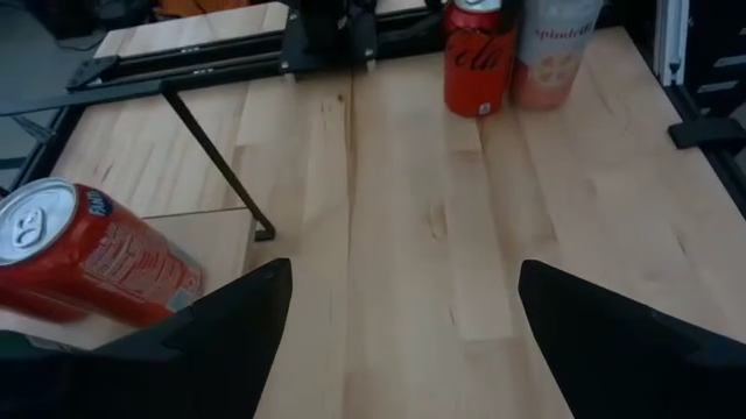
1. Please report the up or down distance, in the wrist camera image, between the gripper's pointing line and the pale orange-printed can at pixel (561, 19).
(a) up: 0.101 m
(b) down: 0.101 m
(a)
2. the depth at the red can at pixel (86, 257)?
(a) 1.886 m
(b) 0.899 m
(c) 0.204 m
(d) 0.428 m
(c)
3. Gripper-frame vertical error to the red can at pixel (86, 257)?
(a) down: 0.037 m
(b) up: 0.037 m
(a)
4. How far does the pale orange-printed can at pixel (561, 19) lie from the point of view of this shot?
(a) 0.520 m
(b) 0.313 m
(b)
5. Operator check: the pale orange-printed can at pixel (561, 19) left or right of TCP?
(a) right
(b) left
(a)
